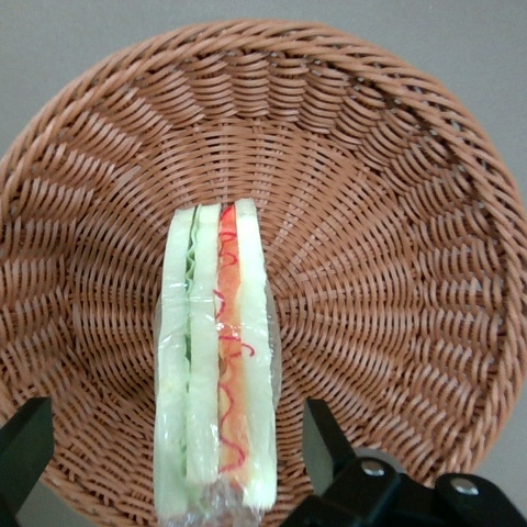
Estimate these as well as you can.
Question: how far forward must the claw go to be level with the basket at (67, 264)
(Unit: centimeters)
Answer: Approx. 11.0 cm.

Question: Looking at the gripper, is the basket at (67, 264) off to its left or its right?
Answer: Left!

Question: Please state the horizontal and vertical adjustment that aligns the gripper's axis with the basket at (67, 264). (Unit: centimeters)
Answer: To line the gripper up with the basket at (67, 264) in its own frame, it should move 7.8 cm left and 3.8 cm up.

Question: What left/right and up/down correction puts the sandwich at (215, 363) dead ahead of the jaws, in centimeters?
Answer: Move 1.4 cm right and 0.9 cm up to align with the sandwich at (215, 363).

